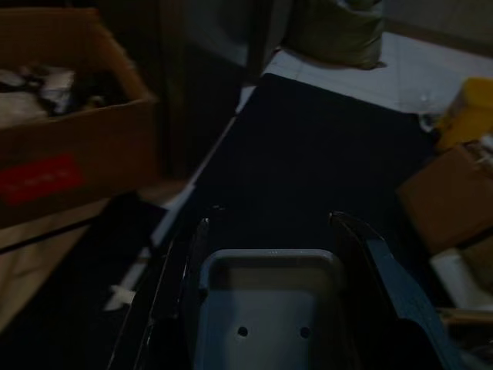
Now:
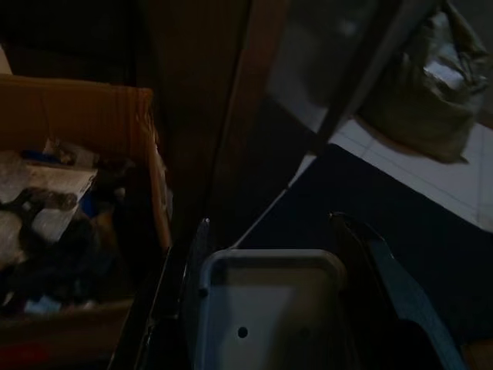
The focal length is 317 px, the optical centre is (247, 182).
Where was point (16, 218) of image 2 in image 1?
[26, 94]
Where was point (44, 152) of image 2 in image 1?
[23, 75]
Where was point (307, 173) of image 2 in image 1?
[252, 101]
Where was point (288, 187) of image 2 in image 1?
[236, 114]
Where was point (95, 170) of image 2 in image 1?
[70, 71]
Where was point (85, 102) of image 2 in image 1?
[45, 26]
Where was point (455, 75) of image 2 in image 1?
out of view
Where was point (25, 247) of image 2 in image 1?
[39, 108]
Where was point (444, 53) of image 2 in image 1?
out of view
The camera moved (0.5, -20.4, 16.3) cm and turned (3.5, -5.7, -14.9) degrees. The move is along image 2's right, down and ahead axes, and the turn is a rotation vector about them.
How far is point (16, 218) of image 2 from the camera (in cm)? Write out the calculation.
In image 1: (26, 94)
Lens distortion: small
Without the rotation = (26, 94) rotated by (-3.5, 5.7, 14.9) degrees = (98, 73)
Shift in y = 73 - 218 = -145 px
Pixels from centre = 73 - 182 = -109 px
Depth = (focal length * move down - pixels from centre * move ahead) / shift = (317 * (-20.4) - (-109) * 16.3) / (-145) = (-6466.8 - (-1776.7)) / (-145) = -4690.1 / (-145) = 32.3 cm
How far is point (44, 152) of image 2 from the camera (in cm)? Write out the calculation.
In image 1: (23, 75)
Lens distortion: small
Without the rotation = (23, 75) rotated by (-3.5, 5.7, 14.9) degrees = (100, 56)
Shift in y = 56 - 152 = -96 px
Pixels from centre = 56 - 182 = -126 px
Depth = (focal length * move down - pixels from centre * move ahead) / shift = (317 * (-20.4) - (-126) * 16.3) / (-96) = (-6466.8 - (-2053.8)) / (-96) = -4413 / (-96) = 46.0 cm
